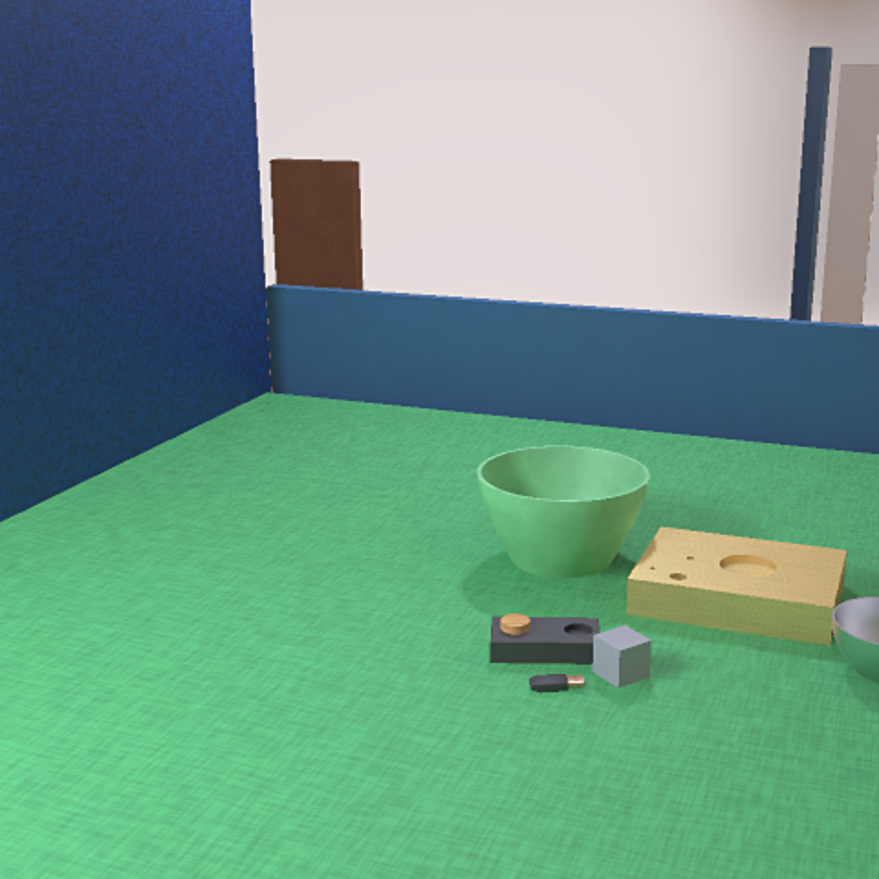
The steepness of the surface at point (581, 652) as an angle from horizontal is 88°.
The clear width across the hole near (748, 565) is 2 inches.
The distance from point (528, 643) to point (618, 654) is 3 inches.
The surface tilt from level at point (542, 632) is 1°.
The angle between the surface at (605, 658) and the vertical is 0°.
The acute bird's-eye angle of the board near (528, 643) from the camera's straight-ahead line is 86°.
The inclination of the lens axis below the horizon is 17°.
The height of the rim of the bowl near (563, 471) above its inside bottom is 3 inches.
